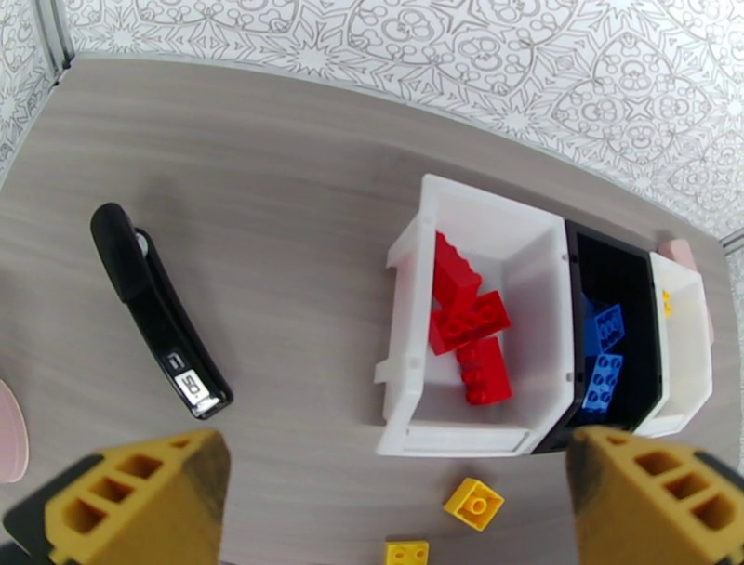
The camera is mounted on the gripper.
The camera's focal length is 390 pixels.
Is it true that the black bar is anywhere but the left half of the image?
No
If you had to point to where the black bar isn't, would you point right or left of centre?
Right
